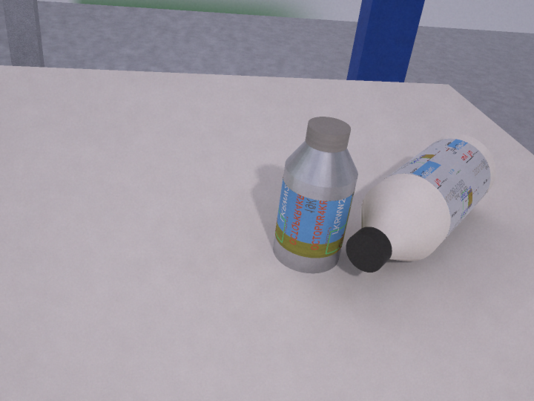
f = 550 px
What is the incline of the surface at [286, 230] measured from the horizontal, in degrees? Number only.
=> 90
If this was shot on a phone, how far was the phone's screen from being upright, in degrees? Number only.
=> 32
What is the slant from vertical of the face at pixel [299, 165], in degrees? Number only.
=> 32
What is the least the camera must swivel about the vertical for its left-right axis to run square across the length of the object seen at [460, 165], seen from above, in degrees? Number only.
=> 34
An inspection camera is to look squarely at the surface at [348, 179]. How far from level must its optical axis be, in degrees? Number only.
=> 32
